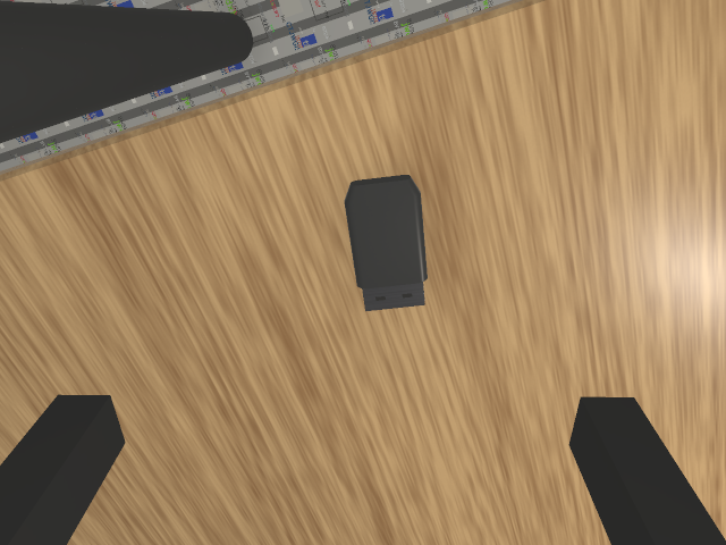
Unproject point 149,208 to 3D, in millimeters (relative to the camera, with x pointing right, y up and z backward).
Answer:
(-78, 23, -189)

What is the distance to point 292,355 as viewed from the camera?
8.57 inches

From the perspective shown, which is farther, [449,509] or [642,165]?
[449,509]

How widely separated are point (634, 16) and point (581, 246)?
79mm

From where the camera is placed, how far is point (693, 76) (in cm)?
16.7

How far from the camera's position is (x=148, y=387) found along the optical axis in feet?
0.741

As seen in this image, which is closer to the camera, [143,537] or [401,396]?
[401,396]

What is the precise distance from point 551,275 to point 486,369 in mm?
50

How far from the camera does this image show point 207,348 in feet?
0.709

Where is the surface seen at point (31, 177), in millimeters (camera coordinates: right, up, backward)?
(-118, 34, -184)

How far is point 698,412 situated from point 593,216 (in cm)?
11.5

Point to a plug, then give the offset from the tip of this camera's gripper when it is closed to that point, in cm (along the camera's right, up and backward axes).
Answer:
(387, 241), offset (1.3, 4.3, -7.5)

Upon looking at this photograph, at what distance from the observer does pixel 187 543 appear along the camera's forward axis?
271 mm

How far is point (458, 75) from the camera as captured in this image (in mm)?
167

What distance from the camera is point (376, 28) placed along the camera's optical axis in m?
0.968

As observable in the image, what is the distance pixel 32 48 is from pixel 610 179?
1.207ft

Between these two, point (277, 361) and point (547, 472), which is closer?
point (277, 361)

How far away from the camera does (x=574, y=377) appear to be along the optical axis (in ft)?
0.726
